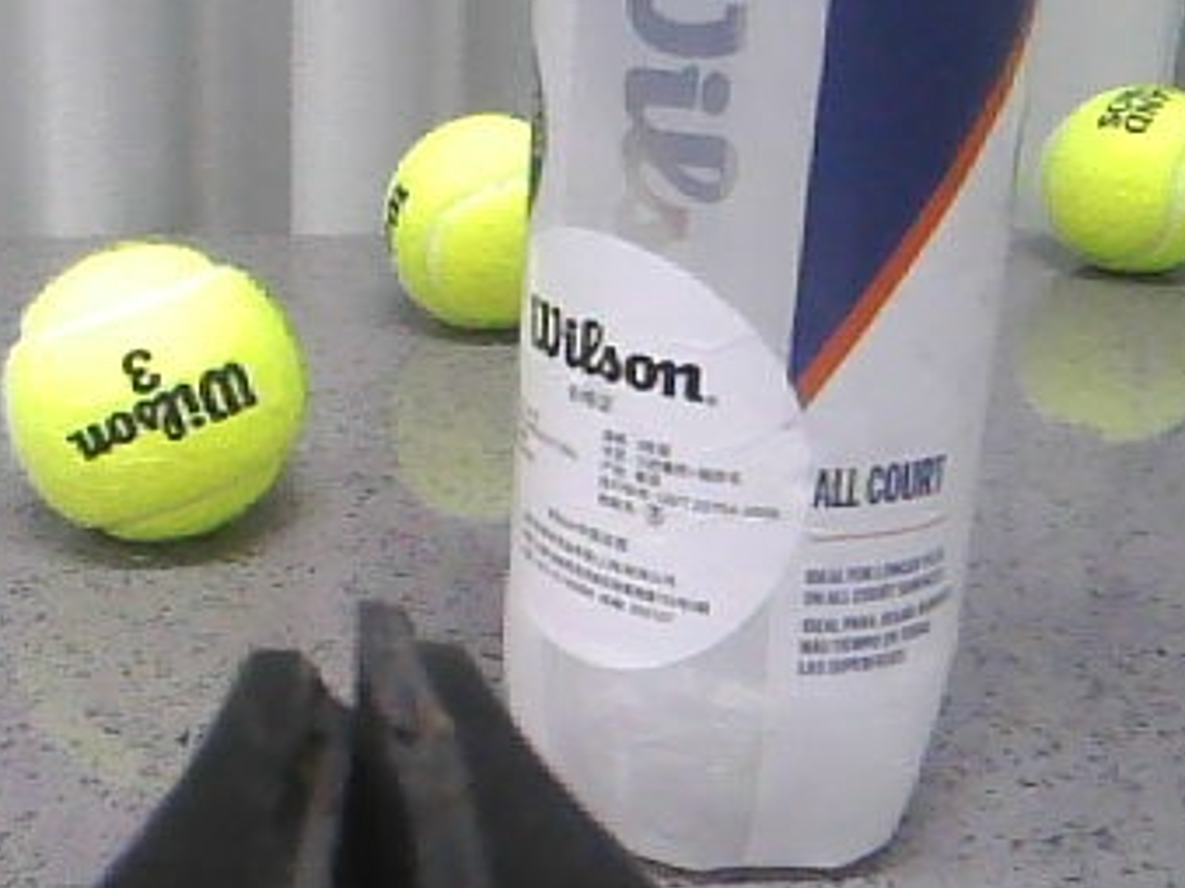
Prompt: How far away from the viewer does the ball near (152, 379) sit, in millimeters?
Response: 364

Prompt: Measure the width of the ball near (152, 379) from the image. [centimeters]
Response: 6.5

